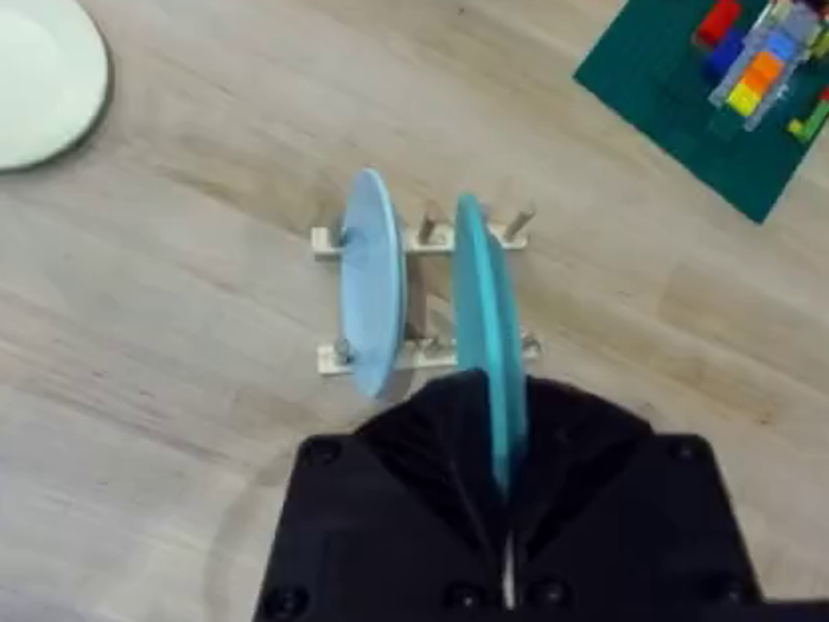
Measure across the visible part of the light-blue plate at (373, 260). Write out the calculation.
True size ≈ 10.7 cm
Edges: (373, 170), (373, 395)
Apparent size = 395 - 170 = 225 px
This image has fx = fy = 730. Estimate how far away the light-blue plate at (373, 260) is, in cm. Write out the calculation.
Depth = focal length * true size / apparent size = 730 * 10.7 / 225 = 34.7 cm
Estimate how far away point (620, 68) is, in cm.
48.0
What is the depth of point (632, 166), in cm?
47.7
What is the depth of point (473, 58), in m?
0.461
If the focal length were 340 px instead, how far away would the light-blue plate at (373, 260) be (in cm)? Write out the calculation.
Depth = focal length * true size / apparent size = 340 * 10.7 / 225 = 16.2 cm
